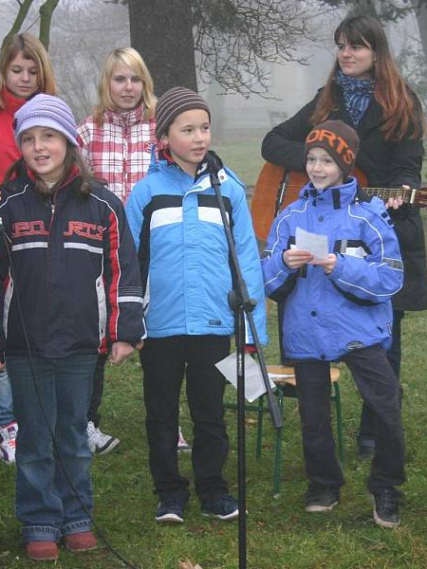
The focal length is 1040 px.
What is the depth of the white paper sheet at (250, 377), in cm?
395.4
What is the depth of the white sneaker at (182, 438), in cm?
592.8
